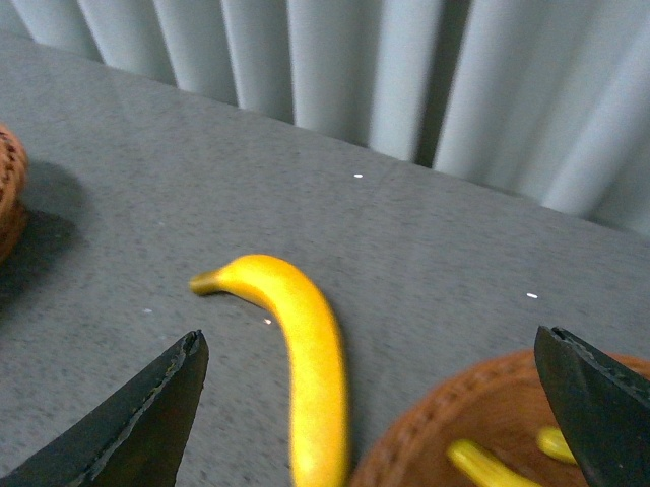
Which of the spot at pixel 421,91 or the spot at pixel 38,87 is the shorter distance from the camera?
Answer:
The spot at pixel 421,91, it seems.
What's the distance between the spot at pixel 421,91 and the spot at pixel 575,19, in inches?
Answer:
Around 5.0 inches.
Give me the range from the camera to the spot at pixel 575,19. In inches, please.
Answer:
Roughly 12.3 inches.
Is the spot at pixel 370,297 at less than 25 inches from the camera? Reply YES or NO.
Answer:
YES
